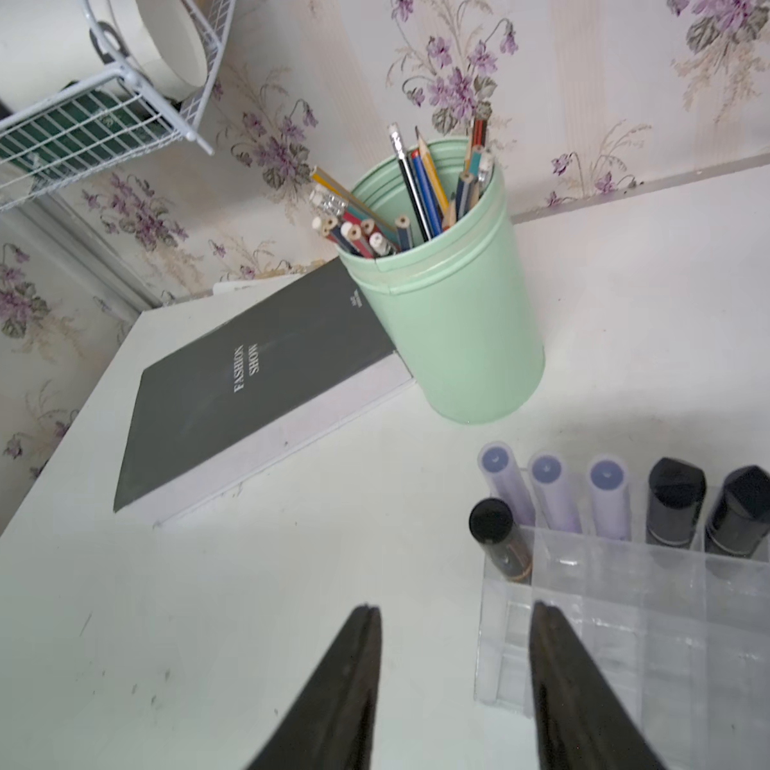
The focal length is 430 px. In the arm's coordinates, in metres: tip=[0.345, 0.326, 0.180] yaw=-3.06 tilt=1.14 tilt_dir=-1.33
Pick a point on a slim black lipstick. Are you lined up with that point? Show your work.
Slim black lipstick: at (496, 534)
Spot straight below the gripper: (558, 689)
Gap right in the picture ~ -0.006 m
Gap up in the picture ~ 0.047 m
Picture right, in the arm's axes = (cos(yaw), sin(yaw)) = (cos(-3.06), sin(-3.06)) = (-0.997, -0.082)
Picture up, in the arm's axes = (-sin(yaw), cos(yaw)) = (0.082, -0.997)
Move = gap right * picture right + gap up * picture up = -0.006 * (-0.997, -0.082) + 0.047 * (0.082, -0.997) = (0.010, -0.046) m
Target = tip + move = (0.345, 0.326) + (0.010, -0.046) = (0.355, 0.280) m
Length of the move = sqrt(0.010**2 + (-0.046)**2) = 0.047 m
Lined up (within 0.02 m)? 0.047 >= 0.02, so no
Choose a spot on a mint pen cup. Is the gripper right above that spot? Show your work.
Mint pen cup: at (461, 335)
Spot straight below the gripper: (558, 689)
Gap right in the picture ~ -0.023 m
Gap up in the picture ~ 0.163 m
Picture right, in the arm's axes = (cos(yaw), sin(yaw)) = (cos(-3.06), sin(-3.06)) = (-0.997, -0.082)
Picture up, in the arm's axes = (-sin(yaw), cos(yaw)) = (0.082, -0.997)
Move = gap right * picture right + gap up * picture up = -0.023 * (-0.997, -0.082) + 0.163 * (0.082, -0.997) = (0.036, -0.161) m
Target = tip + move = (0.345, 0.326) + (0.036, -0.161) = (0.381, 0.165) m
Length of the move = sqrt(0.036**2 + (-0.161)**2) = 0.165 m
Lined up (within 0.02 m)? 0.165 >= 0.02, so no
